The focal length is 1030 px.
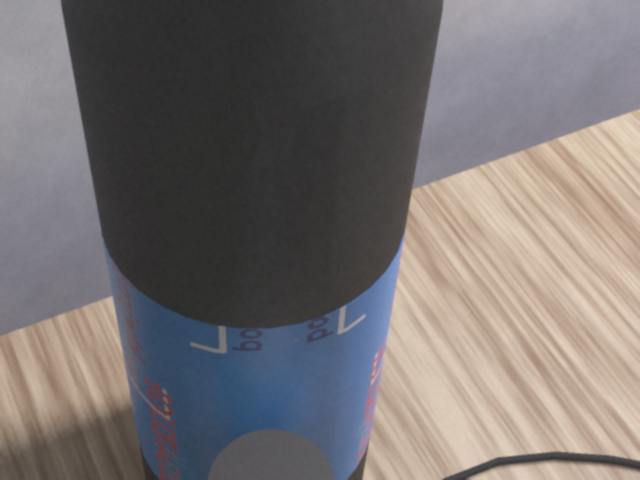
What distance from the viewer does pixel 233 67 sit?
206 mm

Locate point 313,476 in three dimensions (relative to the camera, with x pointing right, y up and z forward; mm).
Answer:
(-2, -56, 243)

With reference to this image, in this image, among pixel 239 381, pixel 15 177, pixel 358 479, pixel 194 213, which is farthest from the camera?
pixel 15 177

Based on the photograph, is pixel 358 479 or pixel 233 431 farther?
pixel 358 479

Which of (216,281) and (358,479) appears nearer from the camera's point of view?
(216,281)

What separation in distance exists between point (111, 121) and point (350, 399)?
0.131m

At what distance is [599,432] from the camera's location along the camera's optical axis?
43.1 centimetres

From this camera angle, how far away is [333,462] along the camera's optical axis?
0.345 meters

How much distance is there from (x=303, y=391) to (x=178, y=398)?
0.038 meters

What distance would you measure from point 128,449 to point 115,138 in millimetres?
215

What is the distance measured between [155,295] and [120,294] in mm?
24

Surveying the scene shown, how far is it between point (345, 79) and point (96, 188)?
3.33 inches

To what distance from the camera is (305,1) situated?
0.203 meters

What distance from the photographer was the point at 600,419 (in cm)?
43.5

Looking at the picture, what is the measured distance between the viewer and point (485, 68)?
590 mm

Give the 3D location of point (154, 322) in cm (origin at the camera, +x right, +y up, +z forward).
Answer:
(-4.5, -2.3, 28.1)

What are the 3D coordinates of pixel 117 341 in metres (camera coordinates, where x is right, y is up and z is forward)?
(-0.088, -0.044, 0.449)

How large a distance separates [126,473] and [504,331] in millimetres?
176

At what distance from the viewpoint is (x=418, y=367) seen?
448 mm

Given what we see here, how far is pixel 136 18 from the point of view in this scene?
0.208 m

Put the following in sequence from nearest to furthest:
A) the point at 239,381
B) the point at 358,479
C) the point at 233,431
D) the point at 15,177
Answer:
the point at 239,381
the point at 233,431
the point at 358,479
the point at 15,177

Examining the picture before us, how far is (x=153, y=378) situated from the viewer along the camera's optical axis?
0.307 meters
